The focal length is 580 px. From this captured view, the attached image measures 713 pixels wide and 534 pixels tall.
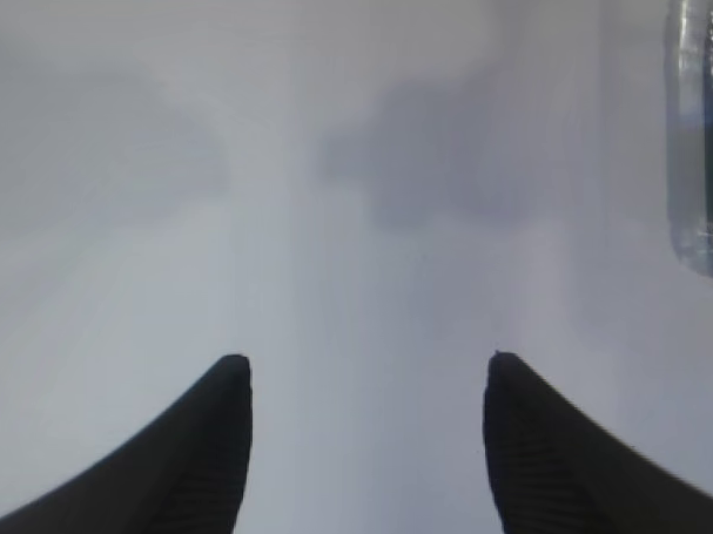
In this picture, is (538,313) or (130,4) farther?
(538,313)

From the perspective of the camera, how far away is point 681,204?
27.5 cm

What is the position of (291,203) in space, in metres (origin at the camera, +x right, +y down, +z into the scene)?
(-0.028, -0.027, 0.247)

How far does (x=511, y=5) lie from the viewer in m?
0.25

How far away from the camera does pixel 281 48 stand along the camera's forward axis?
241 millimetres

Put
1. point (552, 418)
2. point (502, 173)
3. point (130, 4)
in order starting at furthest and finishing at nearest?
1. point (502, 173)
2. point (130, 4)
3. point (552, 418)

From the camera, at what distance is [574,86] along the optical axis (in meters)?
0.26

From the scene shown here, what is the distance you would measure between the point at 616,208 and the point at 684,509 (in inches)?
8.84

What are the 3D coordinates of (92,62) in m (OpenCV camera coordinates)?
(-0.106, -0.082, 0.231)

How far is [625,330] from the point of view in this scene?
0.905 ft

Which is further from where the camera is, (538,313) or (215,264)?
(538,313)

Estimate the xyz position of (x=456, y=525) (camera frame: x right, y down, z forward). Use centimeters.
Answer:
(4.6, 11.8, 27.2)

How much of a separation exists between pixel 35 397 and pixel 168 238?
0.08 m

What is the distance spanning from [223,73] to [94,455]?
0.17 m

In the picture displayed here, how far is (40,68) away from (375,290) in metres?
0.16

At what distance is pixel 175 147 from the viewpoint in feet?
0.78

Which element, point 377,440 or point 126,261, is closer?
point 126,261

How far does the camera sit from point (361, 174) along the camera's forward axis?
0.25 m

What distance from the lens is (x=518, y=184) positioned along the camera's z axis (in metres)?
0.26

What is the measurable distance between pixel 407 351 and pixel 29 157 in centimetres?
17.6

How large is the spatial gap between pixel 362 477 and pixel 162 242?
0.14 m

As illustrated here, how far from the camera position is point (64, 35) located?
22.9 cm

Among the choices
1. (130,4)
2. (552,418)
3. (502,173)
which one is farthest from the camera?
(502,173)
